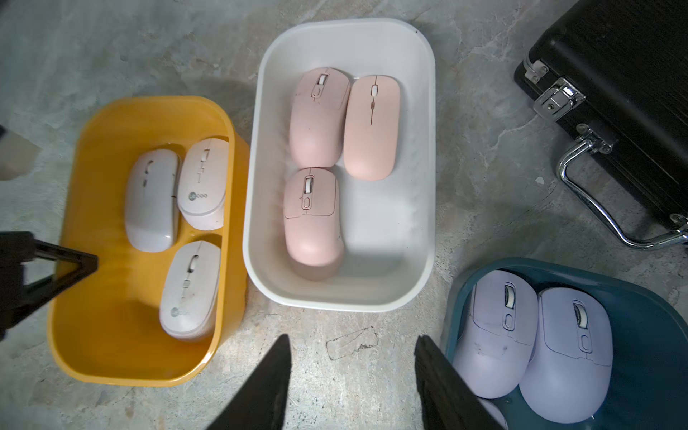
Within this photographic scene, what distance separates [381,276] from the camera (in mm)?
258

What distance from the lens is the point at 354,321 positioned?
0.842ft

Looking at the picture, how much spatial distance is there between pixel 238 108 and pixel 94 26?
0.253m

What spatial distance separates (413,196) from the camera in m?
0.264

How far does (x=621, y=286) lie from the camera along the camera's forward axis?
177 mm

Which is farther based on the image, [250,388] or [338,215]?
[338,215]

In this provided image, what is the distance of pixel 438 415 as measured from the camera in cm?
7.5

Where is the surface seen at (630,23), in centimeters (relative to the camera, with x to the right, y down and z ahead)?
(24.1, -15.1, 20.5)

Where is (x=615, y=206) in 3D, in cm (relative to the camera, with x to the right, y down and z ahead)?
(27.2, -0.6, 24.5)

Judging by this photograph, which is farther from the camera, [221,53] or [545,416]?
[221,53]

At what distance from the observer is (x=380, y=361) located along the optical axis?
24.9cm

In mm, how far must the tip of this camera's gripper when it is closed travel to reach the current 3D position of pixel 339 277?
167

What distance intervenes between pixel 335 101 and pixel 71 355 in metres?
0.339

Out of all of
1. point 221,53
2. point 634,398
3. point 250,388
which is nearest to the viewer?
point 250,388

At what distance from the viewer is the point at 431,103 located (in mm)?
211

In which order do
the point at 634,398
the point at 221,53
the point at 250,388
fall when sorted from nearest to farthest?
the point at 250,388 → the point at 634,398 → the point at 221,53

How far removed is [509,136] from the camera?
0.266 meters

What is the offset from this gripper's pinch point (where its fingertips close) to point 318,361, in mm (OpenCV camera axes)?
(-31, 95, 160)

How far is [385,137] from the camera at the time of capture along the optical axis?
0.248m

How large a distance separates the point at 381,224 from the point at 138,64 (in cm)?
38.1

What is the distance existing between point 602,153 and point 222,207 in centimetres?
38.8

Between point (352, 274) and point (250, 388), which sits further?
point (352, 274)

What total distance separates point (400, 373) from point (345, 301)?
10.8cm

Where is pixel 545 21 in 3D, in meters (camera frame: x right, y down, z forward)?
(0.228, -0.207, 0.278)

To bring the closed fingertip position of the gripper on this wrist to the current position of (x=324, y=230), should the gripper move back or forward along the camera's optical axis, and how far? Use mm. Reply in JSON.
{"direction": "forward", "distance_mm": 145}

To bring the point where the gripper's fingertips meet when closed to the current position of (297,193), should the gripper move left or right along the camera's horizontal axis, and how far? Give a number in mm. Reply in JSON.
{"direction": "left", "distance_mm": 52}
